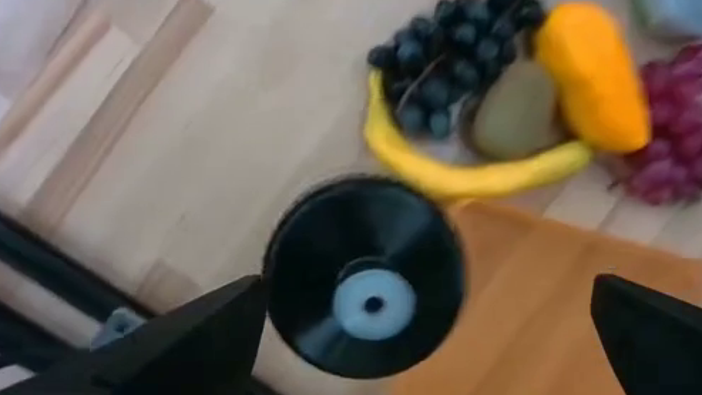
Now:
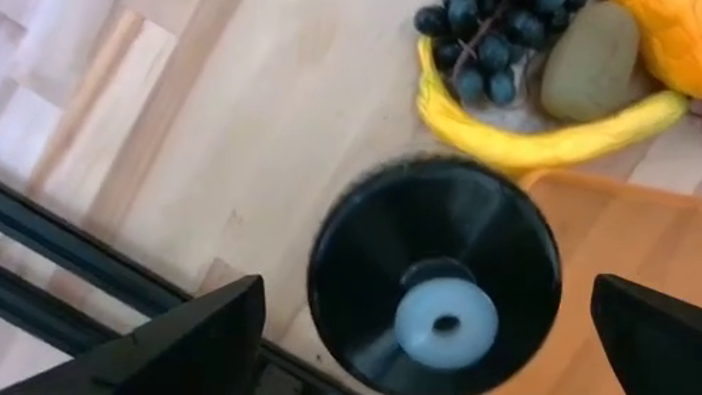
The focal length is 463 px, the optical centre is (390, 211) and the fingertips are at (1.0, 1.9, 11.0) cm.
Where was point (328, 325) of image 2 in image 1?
[280, 309]
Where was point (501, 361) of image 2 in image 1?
[419, 339]
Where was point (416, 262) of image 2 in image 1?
[353, 256]
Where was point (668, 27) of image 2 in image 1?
[579, 88]
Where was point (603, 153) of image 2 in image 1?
[523, 188]
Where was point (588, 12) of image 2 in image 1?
[517, 67]
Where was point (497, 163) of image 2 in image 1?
[431, 189]
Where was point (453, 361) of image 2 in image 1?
[379, 333]
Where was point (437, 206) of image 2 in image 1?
[375, 216]
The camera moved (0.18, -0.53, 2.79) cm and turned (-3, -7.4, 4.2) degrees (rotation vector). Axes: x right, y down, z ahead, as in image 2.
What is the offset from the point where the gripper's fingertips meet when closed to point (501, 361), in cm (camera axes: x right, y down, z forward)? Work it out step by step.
Match in image 1: (419, 339)
Lens distortion: small
Without the rotation = (419, 339) rotated by (3, 7.4, -4.2) degrees = (488, 311)
Disparity in y = 311 - 361 = -50 px
Pixels from centre = 311 - 211 = 100 px
Depth = (focal length * move down - pixels from centre * move ahead) / disparity = (463 * (-0.53) - 100 * 2.79) / (-50) = (-245.39 - 279) / (-50) = -524.39 / (-50) = 10.5 cm
Right of the camera = (x - centre x) * depth / focal length = (501 - 390) * 10.5 / 463 = 2.5 cm
Down from the camera = (y - centre y) * depth / focal length = (361 - 211) * 10.5 / 463 = 3.4 cm
Offset = (right, down, depth) - fingertips = (2.5, 3.4, 10.5) - (1.0, 1.9, 11.0) = (1.5, 1.5, -0.5) cm
Would closing now pinch that exact spot? maybe
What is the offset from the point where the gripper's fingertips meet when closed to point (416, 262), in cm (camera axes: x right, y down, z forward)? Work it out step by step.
Match in image 1: (353, 256)
Lens distortion: small
Without the rotation = (353, 256) rotated by (3, 7.4, -4.2) degrees = (415, 232)
Disparity in y = 232 - 262 = -30 px
Pixels from centre = 232 - 211 = 21 px
Depth = (focal length * move down - pixels from centre * move ahead) / disparity = (463 * (-0.53) - 21 * 2.79) / (-30) = (-245.39 - 58.59) / (-30) = -303.98 / (-30) = 10.1 cm
Right of the camera = (x - centre x) * depth / focal length = (416 - 390) * 10.1 / 463 = 0.6 cm
Down from the camera = (y - centre y) * depth / focal length = (262 - 211) * 10.1 / 463 = 1.1 cm
Offset = (right, down, depth) - fingertips = (0.6, 1.1, 10.1) - (1.0, 1.9, 11.0) = (-0.4, -0.8, -0.9) cm
Would closing now pinch that exact spot? maybe
